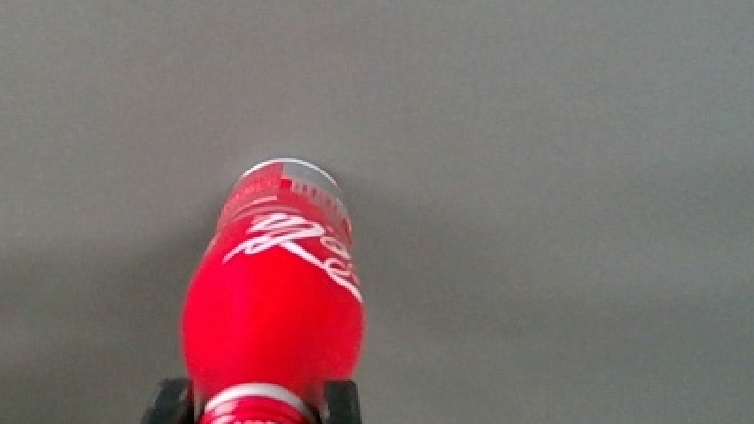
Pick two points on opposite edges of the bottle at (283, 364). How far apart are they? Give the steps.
True size ≈ 4.2 cm
Edge pixels: (185, 364), (355, 364)
Apparent size = 355 − 185 = 170 px
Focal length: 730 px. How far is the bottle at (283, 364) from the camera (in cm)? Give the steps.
Distance = focal length × true size ÷ apparent size = 730 × 4.2 ÷ 170 = 18.0 cm
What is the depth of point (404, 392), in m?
0.329
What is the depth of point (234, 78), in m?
0.299
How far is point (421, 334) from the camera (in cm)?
32.4
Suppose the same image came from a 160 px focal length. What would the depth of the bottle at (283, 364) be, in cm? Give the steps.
Distance = focal length × true size ÷ apparent size = 160 × 4.2 ÷ 170 = 4.0 cm
